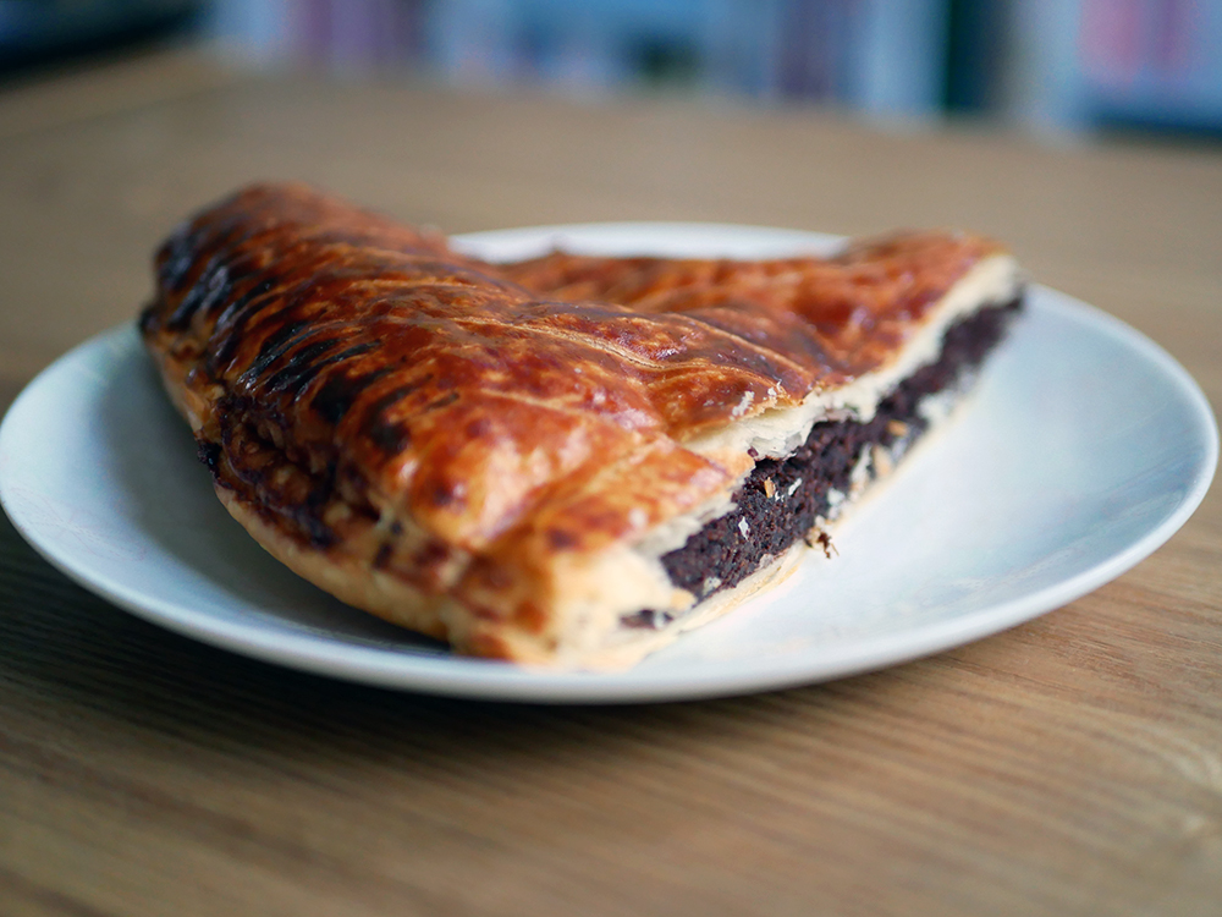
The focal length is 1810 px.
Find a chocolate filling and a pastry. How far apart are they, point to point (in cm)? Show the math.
Chocolate filling: at (820, 475), depth ≈ 32.1 cm
Pastry: at (550, 411), depth ≈ 27.4 cm
Offset in the image plane ≈ 4.7 cm
Depth offset = 32.1 - 27.4 = 4.7 cm
Straight-line distance = sqrt(offset in the image plane^2 + depth offset^2) = sqrt(4.7^2 + 4.7^2) = 6.6 cm
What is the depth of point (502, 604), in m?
0.257
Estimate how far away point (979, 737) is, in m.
0.260
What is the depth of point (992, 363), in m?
0.390
